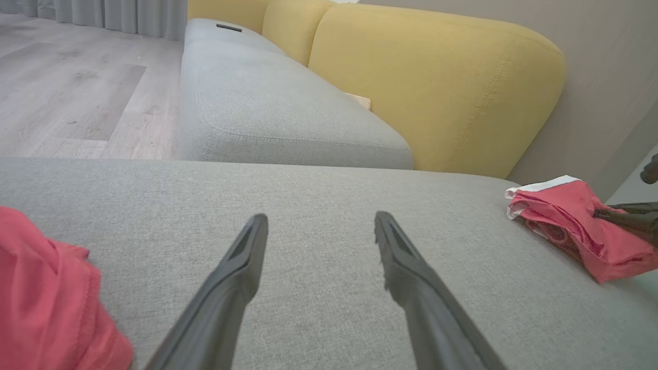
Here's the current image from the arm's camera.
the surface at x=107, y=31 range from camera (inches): 101.0
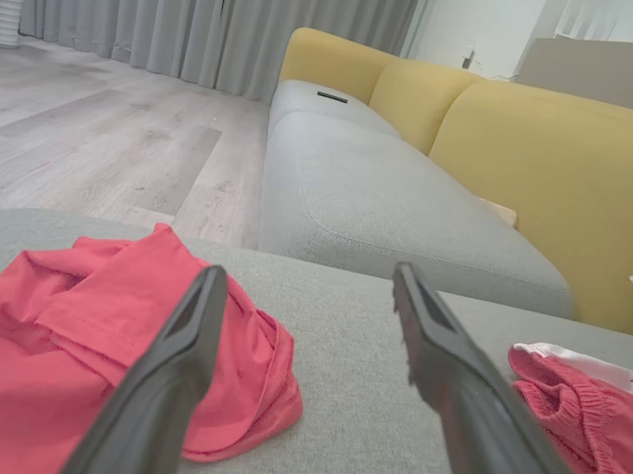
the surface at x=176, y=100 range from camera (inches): 109.4
